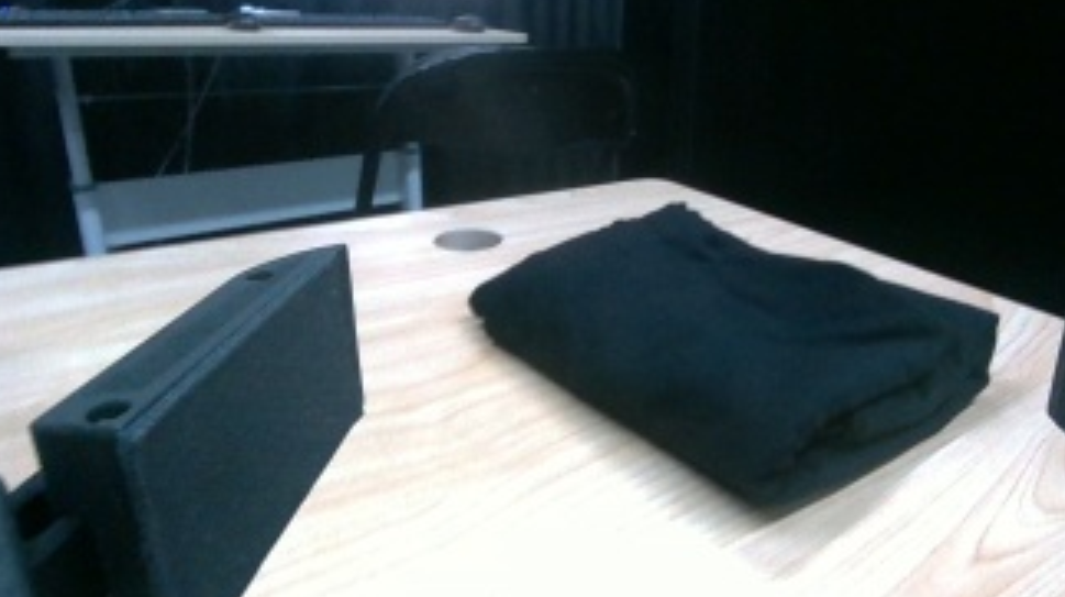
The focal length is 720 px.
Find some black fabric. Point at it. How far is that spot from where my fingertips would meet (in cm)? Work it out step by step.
Where the fingertips would meet: at (694, 256), depth ~ 11.2 cm
Black fabric: at (786, 367), depth ~ 28.8 cm
Ahead = object depth - fingertip depth = 28.8 - 11.2 = 17.6 cm
Right of the fingertips ~ 5.4 cm
Down from the fingertips ~ 5.6 cm
Straight-line distance = sqrt(ahead**2 + right**2 + down**2) = sqrt(17.6**2 + 5.4**2 + 5.6**2) = 19.2 cm
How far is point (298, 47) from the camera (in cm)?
139.4
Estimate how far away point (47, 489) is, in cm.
5.4
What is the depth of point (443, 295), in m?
0.429
